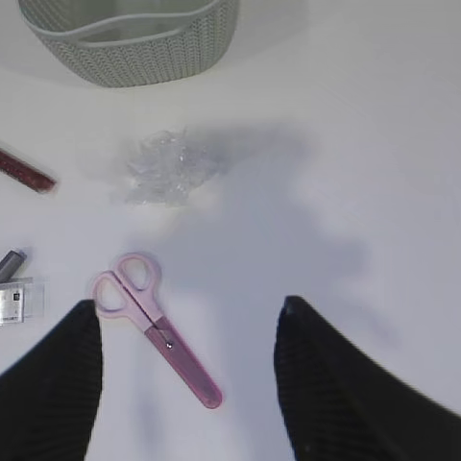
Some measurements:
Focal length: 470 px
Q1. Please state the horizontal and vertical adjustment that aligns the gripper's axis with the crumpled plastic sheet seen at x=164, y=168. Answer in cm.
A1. 1.2 centimetres left and 4.9 centimetres down

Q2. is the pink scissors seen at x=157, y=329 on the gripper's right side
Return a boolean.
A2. false

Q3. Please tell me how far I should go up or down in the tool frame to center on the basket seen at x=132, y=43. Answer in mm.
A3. 45 millimetres up

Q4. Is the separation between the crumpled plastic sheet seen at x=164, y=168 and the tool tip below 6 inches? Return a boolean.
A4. false

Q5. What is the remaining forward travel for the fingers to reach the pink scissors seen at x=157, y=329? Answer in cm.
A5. 17.0 centimetres

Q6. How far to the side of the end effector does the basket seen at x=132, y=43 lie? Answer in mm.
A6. 31 millimetres left

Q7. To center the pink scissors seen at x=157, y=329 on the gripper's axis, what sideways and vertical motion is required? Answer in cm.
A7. 1.7 centimetres left and 14.0 centimetres down

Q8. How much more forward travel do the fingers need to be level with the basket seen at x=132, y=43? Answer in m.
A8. 0.235 metres

